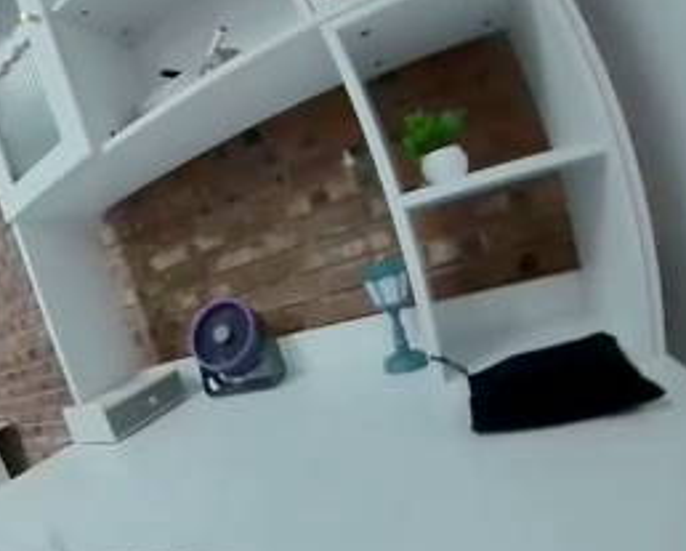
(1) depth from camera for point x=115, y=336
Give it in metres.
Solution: The depth of point x=115, y=336 is 0.837 metres.
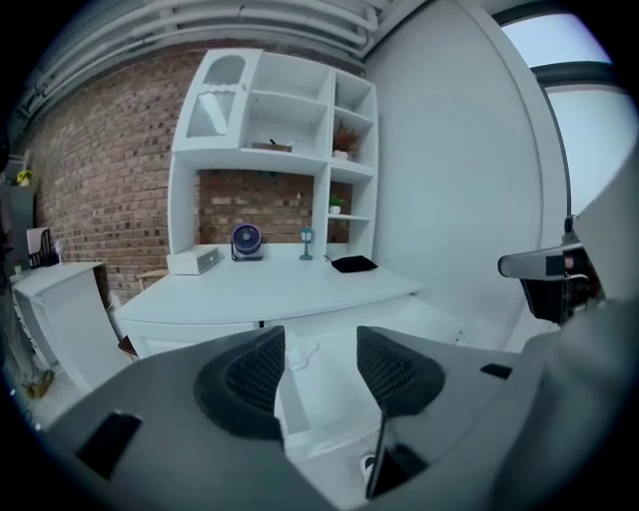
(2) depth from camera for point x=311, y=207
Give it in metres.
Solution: The depth of point x=311, y=207 is 0.985 metres.
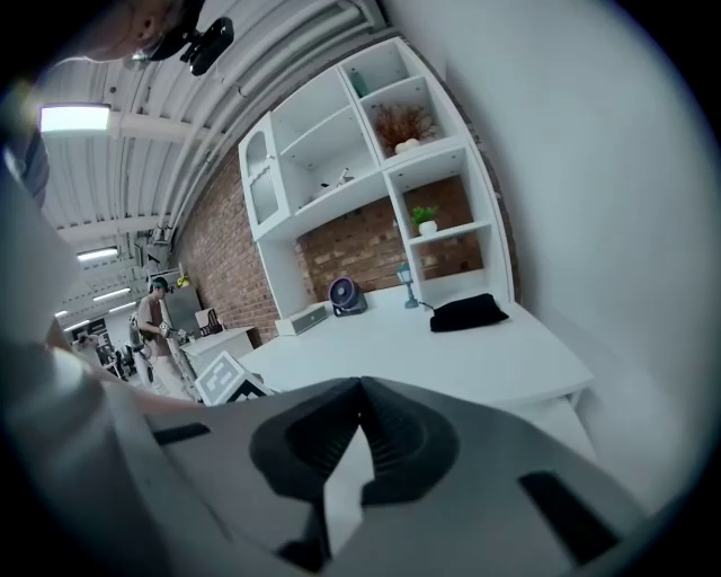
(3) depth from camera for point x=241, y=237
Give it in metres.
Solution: The depth of point x=241, y=237 is 1.293 metres.
